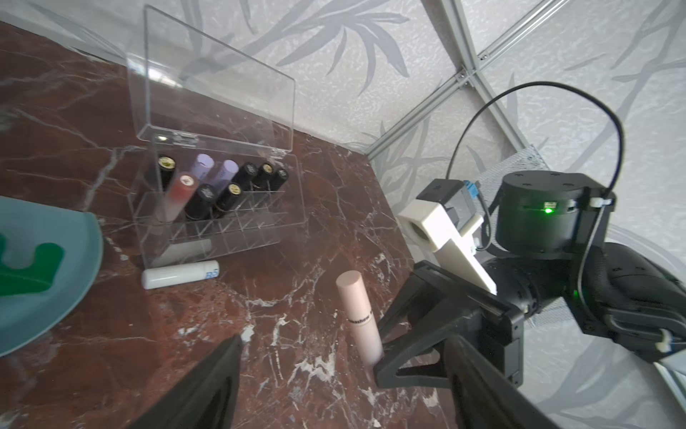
What left-right shift would put the TCP in line with the white tube near [179, 273]? Something like 170 mm left.
how far do I still have to push forward to be even with the white tube near [179, 273] 137 mm more.
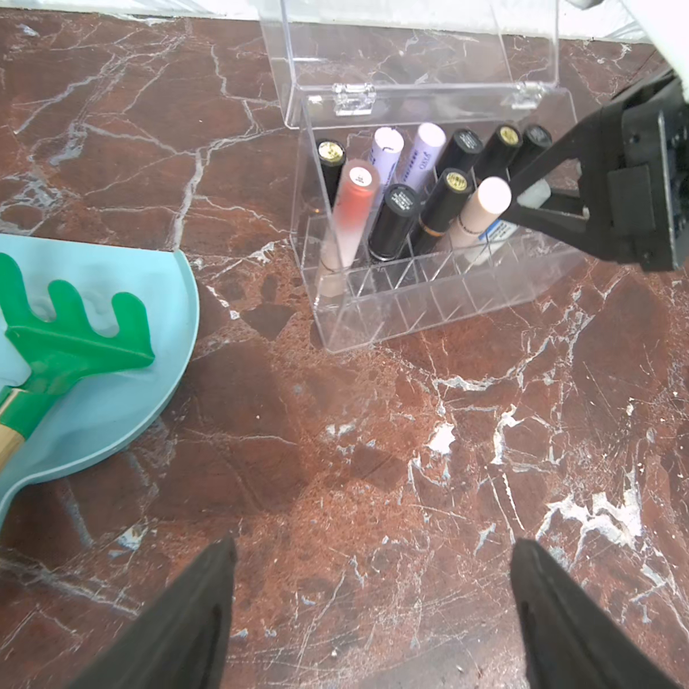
What left-right shift would put the TCP in line with the green rake near [72, 335]? Something like 152 mm left.
how far do I still have to push forward to be even with the green rake near [72, 335] 115 mm more.
